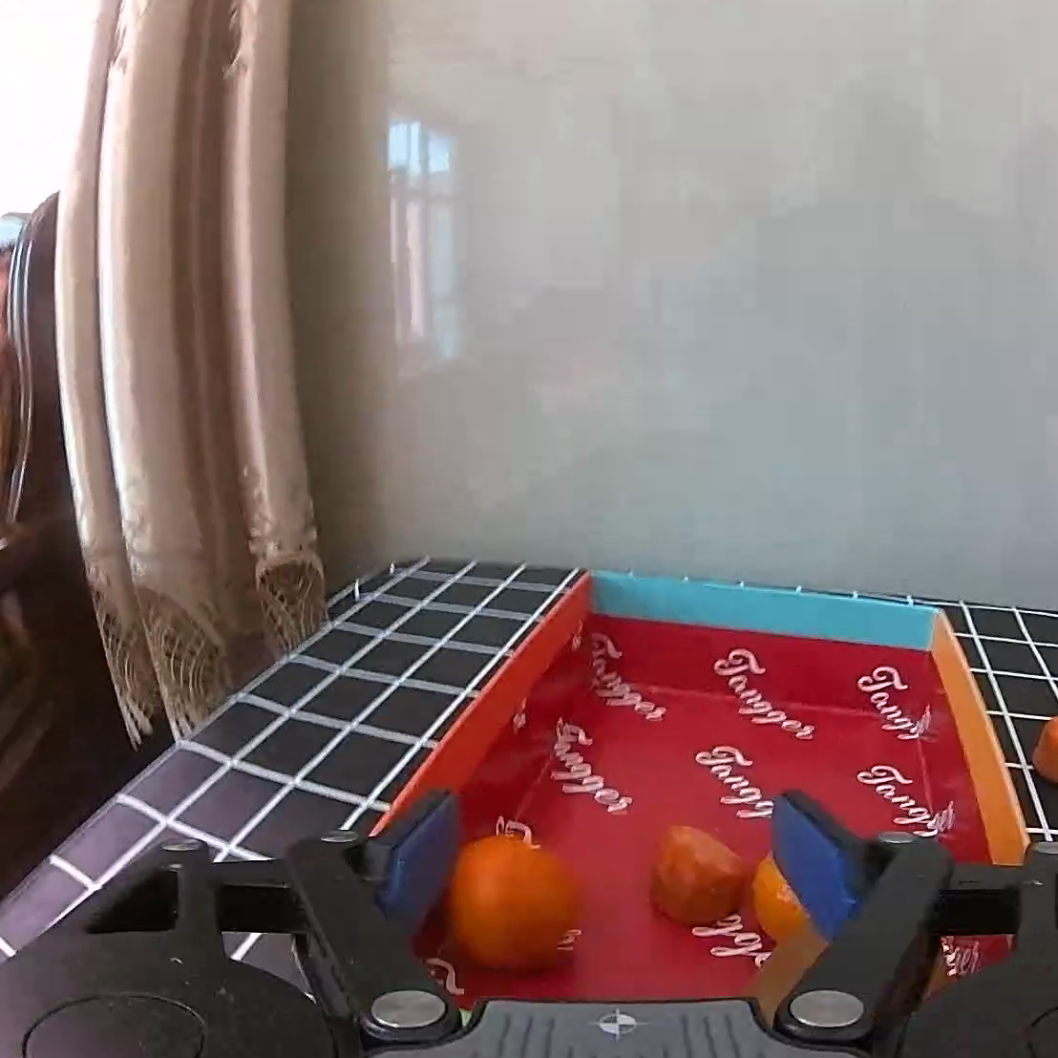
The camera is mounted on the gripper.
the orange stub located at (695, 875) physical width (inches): 1.1
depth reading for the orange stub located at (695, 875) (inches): 7.9
